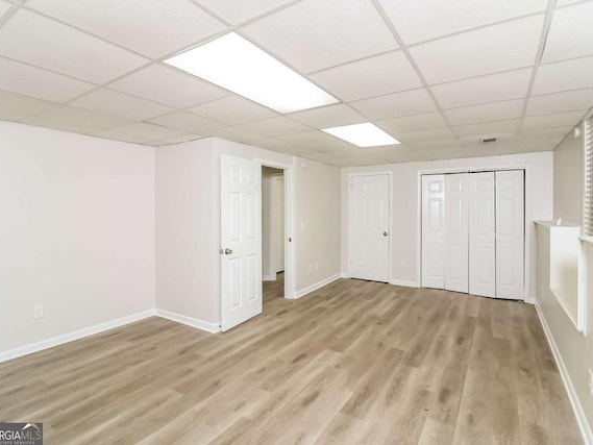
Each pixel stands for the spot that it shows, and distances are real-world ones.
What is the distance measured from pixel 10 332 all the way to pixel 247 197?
111 inches

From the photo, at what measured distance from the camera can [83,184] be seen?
3.71 metres

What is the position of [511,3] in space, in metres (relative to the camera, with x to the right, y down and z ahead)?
(0.94, -0.96, 1.29)

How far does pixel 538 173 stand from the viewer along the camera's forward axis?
4597 mm

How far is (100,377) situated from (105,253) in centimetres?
163

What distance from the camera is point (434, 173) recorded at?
5.45m

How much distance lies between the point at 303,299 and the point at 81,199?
335cm

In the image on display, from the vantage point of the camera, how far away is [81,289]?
3714 mm

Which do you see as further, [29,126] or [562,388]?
[29,126]

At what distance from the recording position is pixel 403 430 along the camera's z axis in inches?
80.0

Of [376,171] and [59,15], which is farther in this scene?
[376,171]

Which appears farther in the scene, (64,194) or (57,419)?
(64,194)

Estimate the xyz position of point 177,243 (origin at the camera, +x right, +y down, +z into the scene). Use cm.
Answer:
(-159, 28, 418)

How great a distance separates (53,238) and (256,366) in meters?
2.65

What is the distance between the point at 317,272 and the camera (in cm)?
575

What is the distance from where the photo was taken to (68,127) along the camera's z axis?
11.0 ft

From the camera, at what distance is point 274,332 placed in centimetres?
373

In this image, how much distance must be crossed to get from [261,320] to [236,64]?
3.21 meters

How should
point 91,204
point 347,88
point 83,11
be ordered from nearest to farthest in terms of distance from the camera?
point 83,11, point 347,88, point 91,204

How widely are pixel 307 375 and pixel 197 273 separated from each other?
1.96 metres

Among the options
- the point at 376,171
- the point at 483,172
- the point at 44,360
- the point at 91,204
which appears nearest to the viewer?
the point at 44,360

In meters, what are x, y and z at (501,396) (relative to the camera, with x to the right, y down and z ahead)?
(1.63, 1.38, 2.36)

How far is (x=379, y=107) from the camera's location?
264cm
